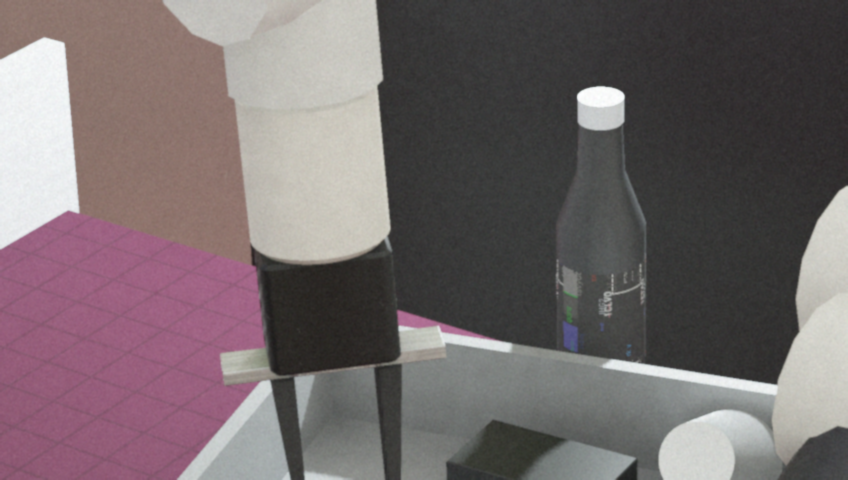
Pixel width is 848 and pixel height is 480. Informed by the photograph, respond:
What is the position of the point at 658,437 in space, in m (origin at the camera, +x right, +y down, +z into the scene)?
(0.154, 0.130, 2.010)

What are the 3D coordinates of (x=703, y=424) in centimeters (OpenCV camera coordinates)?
(17.2, 11.3, 187.9)

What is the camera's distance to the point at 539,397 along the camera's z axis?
6.661 ft

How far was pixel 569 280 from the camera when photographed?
6.707 ft

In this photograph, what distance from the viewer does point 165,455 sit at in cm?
206.4

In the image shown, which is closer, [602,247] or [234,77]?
[234,77]

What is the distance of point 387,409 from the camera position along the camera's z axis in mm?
1263

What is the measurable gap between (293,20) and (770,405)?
85.9cm

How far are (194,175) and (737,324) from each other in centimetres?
190.3

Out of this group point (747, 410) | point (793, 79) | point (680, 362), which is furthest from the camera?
point (680, 362)

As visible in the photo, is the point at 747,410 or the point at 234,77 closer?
the point at 234,77

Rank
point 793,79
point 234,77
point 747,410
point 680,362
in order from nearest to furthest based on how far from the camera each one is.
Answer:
point 234,77 < point 747,410 < point 793,79 < point 680,362

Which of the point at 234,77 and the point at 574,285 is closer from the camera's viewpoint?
the point at 234,77

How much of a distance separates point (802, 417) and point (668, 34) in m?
0.87

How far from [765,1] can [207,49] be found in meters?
2.41

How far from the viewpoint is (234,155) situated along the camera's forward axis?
4248 mm

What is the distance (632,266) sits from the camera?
6.683 feet

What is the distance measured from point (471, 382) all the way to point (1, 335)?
383 mm

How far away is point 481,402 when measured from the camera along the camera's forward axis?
2049mm

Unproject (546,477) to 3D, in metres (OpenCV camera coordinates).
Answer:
(0.078, 0.150, 1.938)

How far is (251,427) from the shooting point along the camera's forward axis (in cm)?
196.3

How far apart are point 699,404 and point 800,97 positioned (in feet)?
1.19

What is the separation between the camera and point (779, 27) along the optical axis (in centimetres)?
225.0
